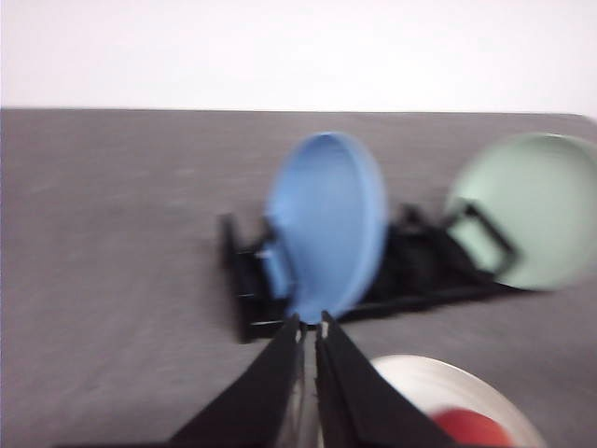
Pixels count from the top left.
Work out how far the surface at column 455, row 384 is from the camera's viewpoint. -> About 42.9 cm.
How far off is the surface at column 142, row 301 from whoever took this picture? -> Maybe 46.5 cm.
hey which is further back, the surface at column 451, row 70 or the surface at column 282, row 45 -> The surface at column 451, row 70 is deeper.
Check which of the surface at column 336, row 40 and the surface at column 383, row 303 is farther from the camera. -> The more distant is the surface at column 336, row 40.
Measure how far the surface at column 383, row 303 and the surface at column 455, row 384 are from each other. -> approx 10.8 cm
camera to the surface at column 568, row 371 distance pls -> Estimated at 47.6 cm.
